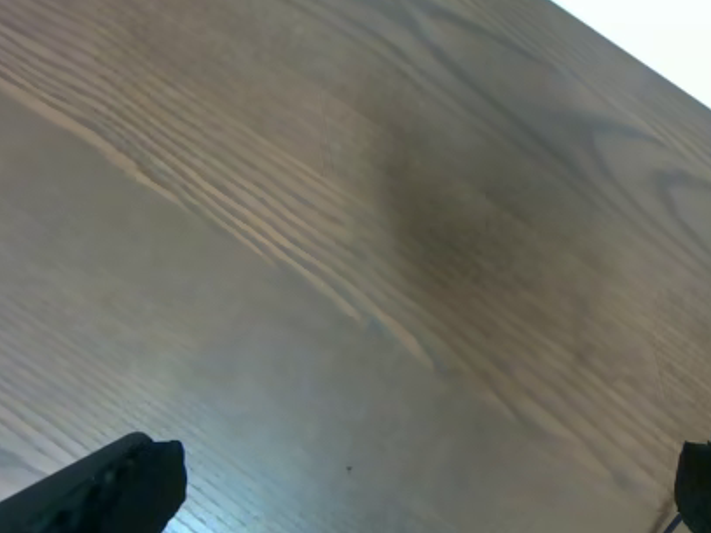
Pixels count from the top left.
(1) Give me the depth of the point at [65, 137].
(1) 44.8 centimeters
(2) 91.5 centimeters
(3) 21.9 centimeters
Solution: (1) 44.8 centimeters
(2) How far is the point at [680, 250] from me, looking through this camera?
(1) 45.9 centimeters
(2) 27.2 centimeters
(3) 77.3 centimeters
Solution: (1) 45.9 centimeters
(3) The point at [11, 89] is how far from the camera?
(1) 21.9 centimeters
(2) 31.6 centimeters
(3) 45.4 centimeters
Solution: (3) 45.4 centimeters
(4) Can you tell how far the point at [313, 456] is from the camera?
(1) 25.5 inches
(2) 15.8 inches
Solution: (2) 15.8 inches
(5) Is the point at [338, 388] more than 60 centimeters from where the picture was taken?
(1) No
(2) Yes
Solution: (1) No
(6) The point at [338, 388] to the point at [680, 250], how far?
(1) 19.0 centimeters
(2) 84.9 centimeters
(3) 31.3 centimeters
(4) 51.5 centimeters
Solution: (3) 31.3 centimeters
